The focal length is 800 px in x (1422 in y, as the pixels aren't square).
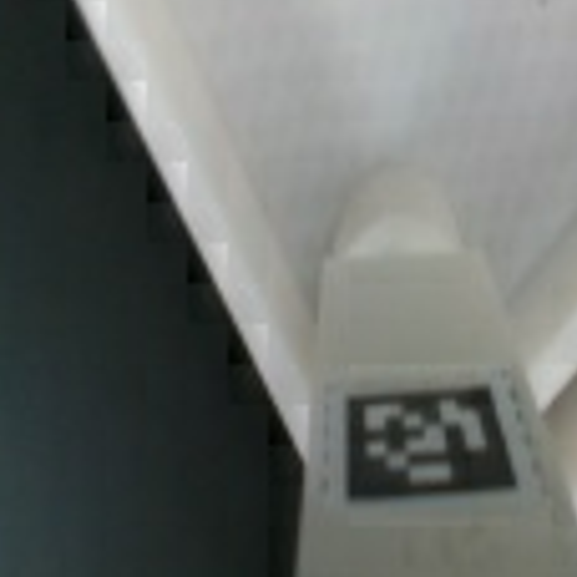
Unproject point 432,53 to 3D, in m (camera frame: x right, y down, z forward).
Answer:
(0.033, -0.031, 0.183)

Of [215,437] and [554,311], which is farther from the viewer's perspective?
[215,437]

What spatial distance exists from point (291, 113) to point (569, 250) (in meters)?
0.068

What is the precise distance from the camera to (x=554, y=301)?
0.174 metres

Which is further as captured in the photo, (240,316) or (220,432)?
(220,432)

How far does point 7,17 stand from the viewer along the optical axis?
195 millimetres

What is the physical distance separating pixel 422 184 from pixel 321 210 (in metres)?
0.025

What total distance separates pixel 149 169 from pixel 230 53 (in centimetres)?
2.7

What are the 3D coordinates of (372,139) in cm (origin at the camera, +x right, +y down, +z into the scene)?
(2.0, -2.0, 18.8)

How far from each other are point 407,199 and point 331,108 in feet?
0.073

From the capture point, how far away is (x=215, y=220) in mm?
168

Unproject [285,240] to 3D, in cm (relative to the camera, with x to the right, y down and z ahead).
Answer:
(-0.1, -0.7, 19.4)

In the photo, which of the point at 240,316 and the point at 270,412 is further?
the point at 270,412

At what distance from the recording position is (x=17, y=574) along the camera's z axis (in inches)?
8.70

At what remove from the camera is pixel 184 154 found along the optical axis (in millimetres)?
167

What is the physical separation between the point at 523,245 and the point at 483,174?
0.014 metres

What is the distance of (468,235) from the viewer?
18.9 centimetres

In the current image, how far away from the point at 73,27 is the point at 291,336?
0.067 metres

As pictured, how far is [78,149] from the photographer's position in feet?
0.654

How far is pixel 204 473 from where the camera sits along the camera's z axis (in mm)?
211

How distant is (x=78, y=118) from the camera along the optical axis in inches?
7.79
